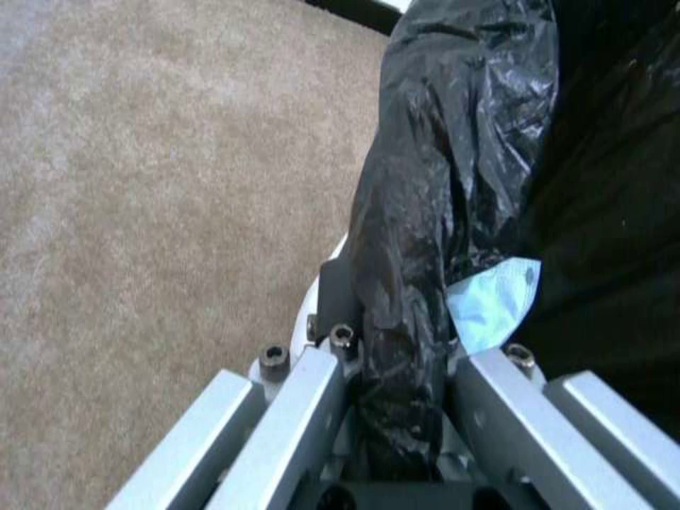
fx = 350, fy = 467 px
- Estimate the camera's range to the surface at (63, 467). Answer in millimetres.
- Approximately 312 mm.
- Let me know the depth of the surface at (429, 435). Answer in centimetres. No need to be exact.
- Approximately 9 cm.
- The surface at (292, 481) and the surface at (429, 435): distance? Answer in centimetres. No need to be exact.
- Approximately 4 cm.
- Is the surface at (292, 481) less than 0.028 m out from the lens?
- Nope.
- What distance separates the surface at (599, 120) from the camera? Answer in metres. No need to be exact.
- Approximately 0.18 m.
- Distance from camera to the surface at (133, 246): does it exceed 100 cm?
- Nope.
